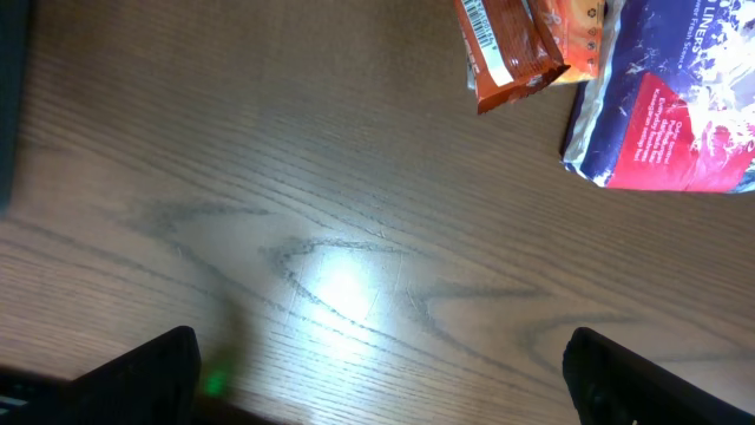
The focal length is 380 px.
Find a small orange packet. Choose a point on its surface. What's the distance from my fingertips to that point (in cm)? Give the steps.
Where the fingertips would meet: pixel (376, 349), depth ≈ 9.5 cm
Small orange packet: pixel (517, 64), depth ≈ 20.1 cm
Forward = object depth − fingertip depth = 20.1 − 9.5 = 10.6 cm
Right of the fingertips ≈ 7.3 cm
Down from the fingertips ≈ -11.2 cm
Distance = √(forward² + right² + down²) = √(10.6² + 7.3² + (-11.2)²) = 17.1 cm
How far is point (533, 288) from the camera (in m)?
0.30
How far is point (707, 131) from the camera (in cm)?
20.4
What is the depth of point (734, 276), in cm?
29.7
